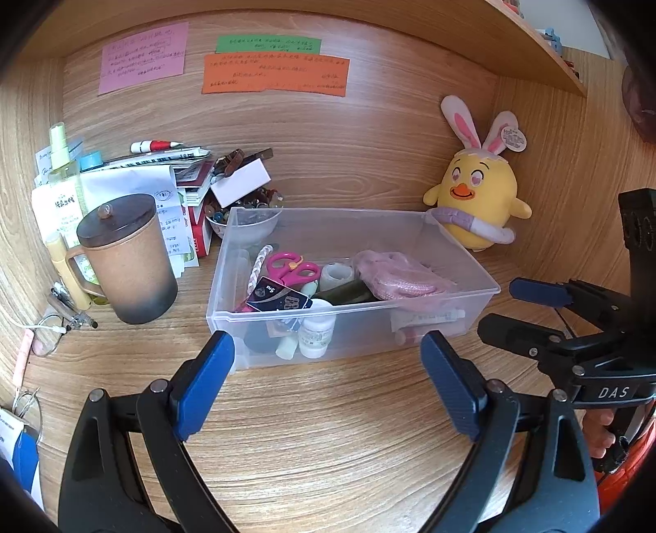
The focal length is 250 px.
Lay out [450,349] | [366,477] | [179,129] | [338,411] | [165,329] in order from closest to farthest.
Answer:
[450,349] < [366,477] < [338,411] < [165,329] < [179,129]

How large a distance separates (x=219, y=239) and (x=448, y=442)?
0.374m

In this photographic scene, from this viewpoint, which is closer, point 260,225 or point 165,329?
point 165,329

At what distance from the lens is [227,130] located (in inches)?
11.95

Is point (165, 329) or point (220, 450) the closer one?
point (220, 450)

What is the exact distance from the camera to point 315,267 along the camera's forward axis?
0.908 ft

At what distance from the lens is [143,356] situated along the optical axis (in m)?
0.183

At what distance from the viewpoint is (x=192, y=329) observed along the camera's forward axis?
22.2cm

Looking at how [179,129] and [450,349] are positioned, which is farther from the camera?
[179,129]

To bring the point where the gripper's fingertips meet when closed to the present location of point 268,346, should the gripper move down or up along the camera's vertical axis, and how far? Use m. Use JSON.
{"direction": "down", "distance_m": 0.026}

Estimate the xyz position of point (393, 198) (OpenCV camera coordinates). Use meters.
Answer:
(0.124, -0.126, 0.454)

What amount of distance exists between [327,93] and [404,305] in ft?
1.038

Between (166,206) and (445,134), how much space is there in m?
0.466

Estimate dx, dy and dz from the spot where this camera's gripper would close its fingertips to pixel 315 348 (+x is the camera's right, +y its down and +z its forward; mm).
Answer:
(-10, 32, 64)

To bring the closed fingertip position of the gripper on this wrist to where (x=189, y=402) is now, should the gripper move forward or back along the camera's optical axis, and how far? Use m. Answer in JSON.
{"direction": "back", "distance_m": 0.064}

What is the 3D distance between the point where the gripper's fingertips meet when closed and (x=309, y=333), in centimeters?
5.2

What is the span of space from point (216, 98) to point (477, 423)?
40.7 centimetres

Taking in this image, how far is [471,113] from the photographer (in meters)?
0.368

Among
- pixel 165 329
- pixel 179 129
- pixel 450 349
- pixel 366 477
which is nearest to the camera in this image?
pixel 450 349

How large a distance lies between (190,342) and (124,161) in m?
0.215

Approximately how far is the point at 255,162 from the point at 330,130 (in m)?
0.138

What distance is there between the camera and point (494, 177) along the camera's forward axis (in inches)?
12.52

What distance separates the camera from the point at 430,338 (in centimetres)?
10.2

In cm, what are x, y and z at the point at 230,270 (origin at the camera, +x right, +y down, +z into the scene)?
(-9.1, 0.5, 22.4)

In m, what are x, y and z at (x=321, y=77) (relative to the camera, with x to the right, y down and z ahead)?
(-0.009, -0.272, 0.291)

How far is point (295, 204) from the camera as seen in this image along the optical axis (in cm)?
40.4

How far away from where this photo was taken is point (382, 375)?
208 millimetres
